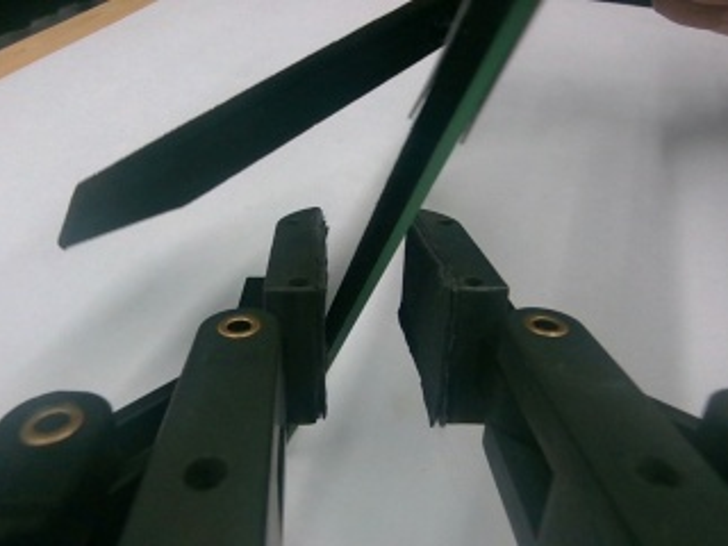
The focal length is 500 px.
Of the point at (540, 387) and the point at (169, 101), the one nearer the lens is the point at (540, 387).
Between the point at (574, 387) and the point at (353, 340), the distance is 12.8 cm.
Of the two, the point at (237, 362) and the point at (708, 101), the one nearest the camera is the point at (237, 362).
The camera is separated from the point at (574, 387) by 6.4 cm.
